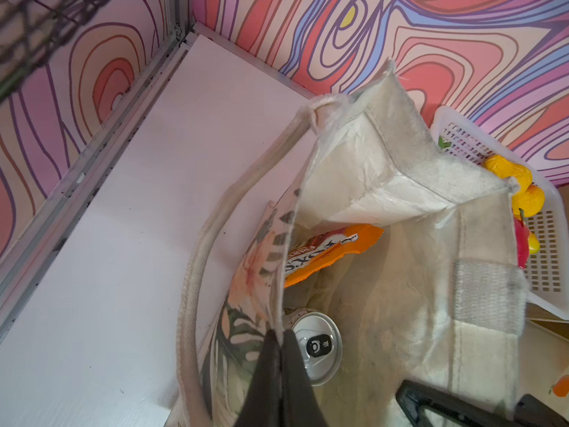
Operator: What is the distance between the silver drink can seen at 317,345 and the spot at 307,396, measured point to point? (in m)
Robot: Just about 0.167 meters.
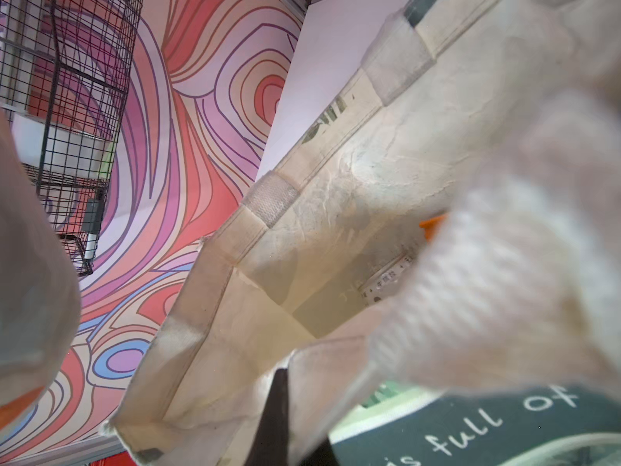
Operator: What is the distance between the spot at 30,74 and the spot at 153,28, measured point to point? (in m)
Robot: Just about 0.188 meters.
